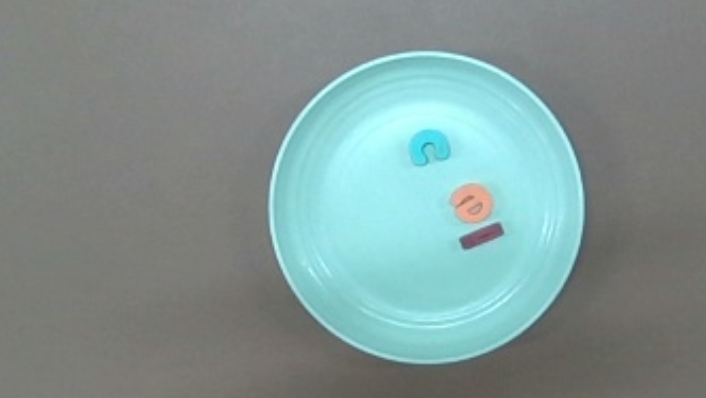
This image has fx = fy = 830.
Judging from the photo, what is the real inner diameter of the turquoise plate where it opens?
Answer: Roughly 19 cm.
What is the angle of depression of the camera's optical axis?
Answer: Roughly 80 deg.
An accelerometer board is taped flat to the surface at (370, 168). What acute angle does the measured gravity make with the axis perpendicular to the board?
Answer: Roughly 1 deg.
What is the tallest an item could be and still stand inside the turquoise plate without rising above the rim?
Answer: Roughly 2 cm.
